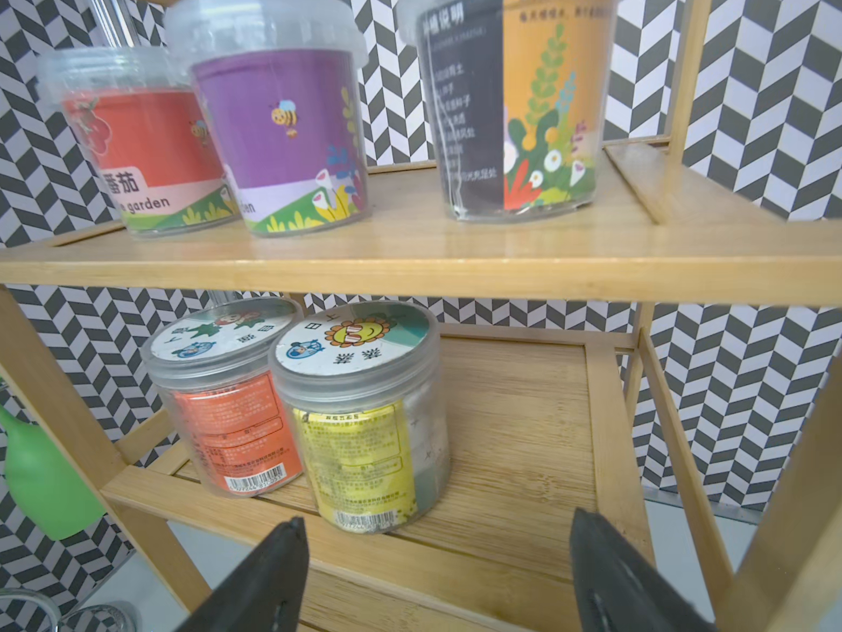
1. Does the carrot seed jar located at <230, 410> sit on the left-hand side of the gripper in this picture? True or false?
True.
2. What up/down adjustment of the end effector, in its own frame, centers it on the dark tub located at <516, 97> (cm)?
The up/down offset of the dark tub located at <516, 97> from the tool axis, in the gripper's own frame, is 9.5 cm up.
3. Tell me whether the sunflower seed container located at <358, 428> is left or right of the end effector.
For the sunflower seed container located at <358, 428>, it's left.
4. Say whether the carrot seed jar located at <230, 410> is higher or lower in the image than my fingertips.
The carrot seed jar located at <230, 410> is higher in the image.
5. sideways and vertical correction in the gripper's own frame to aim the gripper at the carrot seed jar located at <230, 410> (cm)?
To center the carrot seed jar located at <230, 410> on the tool axis, the gripper moves 9.8 cm left and 3.2 cm down.
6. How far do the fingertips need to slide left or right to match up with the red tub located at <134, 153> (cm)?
Looks like 12.0 cm left.
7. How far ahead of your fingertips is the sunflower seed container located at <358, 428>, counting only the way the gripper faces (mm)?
Approx. 58 mm.
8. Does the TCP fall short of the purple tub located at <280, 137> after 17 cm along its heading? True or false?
False.
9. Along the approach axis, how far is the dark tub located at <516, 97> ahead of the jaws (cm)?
4.6 cm more.
